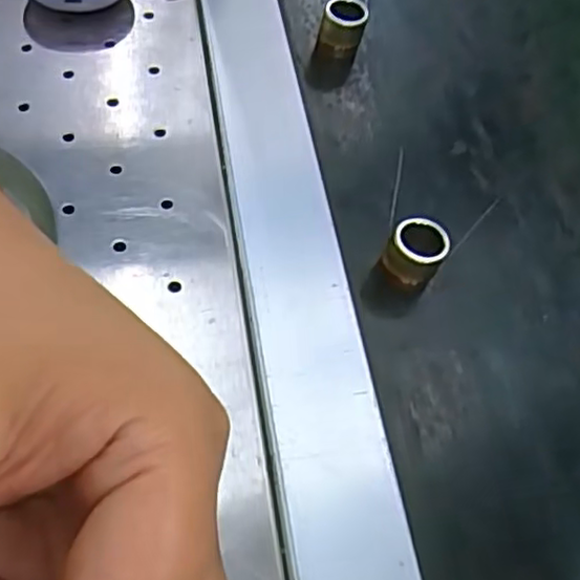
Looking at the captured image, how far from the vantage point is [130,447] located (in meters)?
0.117

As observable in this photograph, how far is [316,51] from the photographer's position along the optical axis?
361 millimetres

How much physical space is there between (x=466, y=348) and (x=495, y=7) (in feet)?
0.701

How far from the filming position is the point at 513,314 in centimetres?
29.2

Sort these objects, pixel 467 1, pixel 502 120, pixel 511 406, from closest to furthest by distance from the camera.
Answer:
pixel 511 406 → pixel 502 120 → pixel 467 1

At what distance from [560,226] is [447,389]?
0.324 ft

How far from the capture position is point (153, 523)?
0.363ft

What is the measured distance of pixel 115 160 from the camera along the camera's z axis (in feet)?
0.968

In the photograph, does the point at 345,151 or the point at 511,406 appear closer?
the point at 511,406

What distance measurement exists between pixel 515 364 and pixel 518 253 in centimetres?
5.2

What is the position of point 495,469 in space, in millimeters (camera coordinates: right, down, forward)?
(66, 60, 257)

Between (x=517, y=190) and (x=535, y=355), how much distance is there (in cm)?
8.1

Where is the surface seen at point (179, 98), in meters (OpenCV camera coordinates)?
(-0.052, -0.088, 0.322)

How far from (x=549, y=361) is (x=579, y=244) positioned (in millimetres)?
61

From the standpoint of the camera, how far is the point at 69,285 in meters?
0.137

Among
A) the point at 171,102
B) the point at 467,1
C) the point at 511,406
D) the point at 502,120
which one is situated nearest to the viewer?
the point at 511,406

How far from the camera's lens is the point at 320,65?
1.187 feet

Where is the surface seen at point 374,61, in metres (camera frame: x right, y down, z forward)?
(0.038, -0.111, 0.362)

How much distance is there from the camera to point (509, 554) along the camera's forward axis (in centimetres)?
24.0

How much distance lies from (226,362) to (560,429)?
0.118 metres

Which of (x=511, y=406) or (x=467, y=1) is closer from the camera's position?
(x=511, y=406)

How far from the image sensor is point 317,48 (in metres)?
0.361
